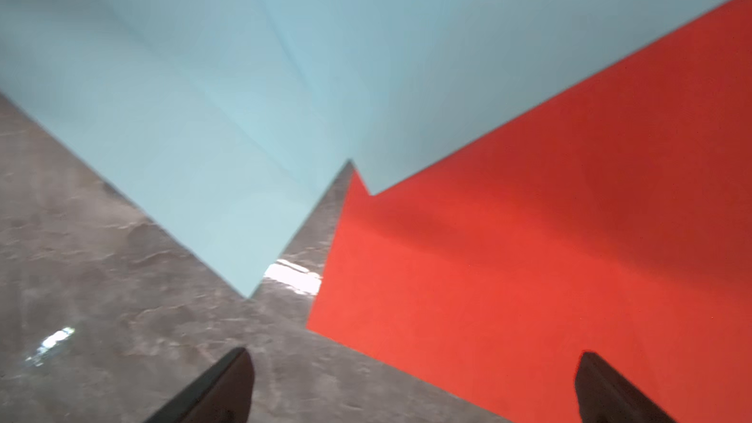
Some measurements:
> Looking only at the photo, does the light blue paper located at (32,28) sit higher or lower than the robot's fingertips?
In the photo, the light blue paper located at (32,28) appears higher than the robot's fingertips.
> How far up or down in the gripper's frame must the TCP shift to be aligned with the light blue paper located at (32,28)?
It's 8.3 centimeters up.
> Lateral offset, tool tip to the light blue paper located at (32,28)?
My estimate is 16.2 centimeters left.
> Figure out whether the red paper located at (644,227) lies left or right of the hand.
Right, judging by the image.
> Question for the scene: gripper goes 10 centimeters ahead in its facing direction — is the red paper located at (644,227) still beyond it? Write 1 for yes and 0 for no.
0
